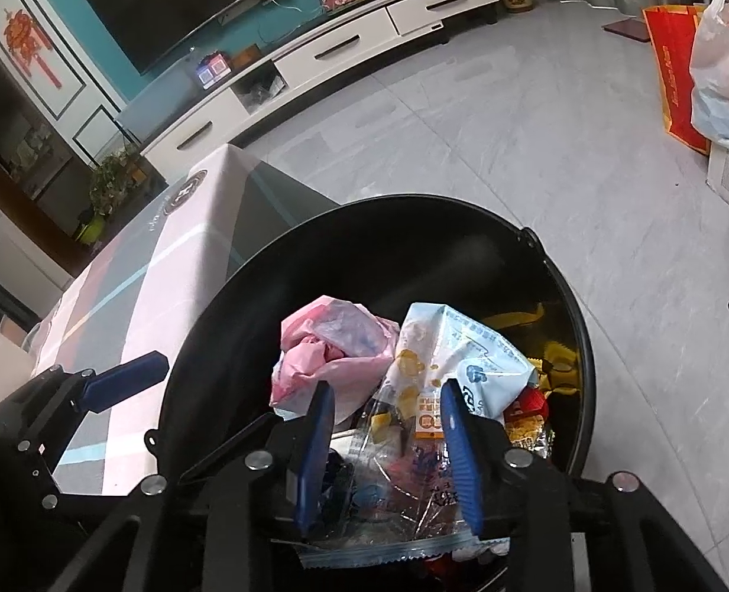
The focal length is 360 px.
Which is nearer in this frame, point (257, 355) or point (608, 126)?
point (257, 355)

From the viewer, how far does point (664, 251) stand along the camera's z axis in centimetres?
47.5

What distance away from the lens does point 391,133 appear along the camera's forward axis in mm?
1102

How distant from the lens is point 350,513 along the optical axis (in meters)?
0.149

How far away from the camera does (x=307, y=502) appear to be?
72 millimetres

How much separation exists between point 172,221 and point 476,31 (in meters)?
1.855

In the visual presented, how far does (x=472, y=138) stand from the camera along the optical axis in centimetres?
89.7

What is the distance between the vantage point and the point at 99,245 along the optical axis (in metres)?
2.440

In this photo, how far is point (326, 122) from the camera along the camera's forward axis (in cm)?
140.6

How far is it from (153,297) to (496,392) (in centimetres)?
29.0

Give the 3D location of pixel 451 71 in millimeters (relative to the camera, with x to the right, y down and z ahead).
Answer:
(332, -902, 1229)

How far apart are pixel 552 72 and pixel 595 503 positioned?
4.386 feet

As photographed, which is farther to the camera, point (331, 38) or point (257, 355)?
point (331, 38)

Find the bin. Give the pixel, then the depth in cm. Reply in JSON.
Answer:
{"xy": [255, 282], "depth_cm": 22.2}

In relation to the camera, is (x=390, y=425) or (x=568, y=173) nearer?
(x=390, y=425)

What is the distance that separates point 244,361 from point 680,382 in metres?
0.550

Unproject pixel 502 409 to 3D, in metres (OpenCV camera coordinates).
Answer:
(0.064, 0.054, 0.157)

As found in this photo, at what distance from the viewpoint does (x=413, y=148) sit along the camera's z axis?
0.994 metres
